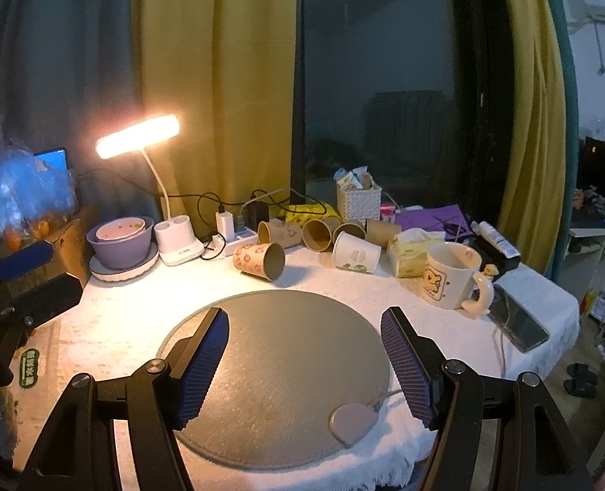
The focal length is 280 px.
Question: Give the pixel coordinates of a lit desk lamp.
Answer: column 139, row 136

Question: How far back from the lens is the point at column 435, row 201?
Answer: 1.176 meters.

Question: how far is the phone near column 521, row 321 from the point at column 409, row 178 in real life
Answer: 0.820 meters.

Question: Where in the image can you see a tissue pack?
Answer: column 412, row 254

Question: Give a pixel on the mat, and its distance along the optical axis in m.
Answer: column 281, row 375, 0.316 meters

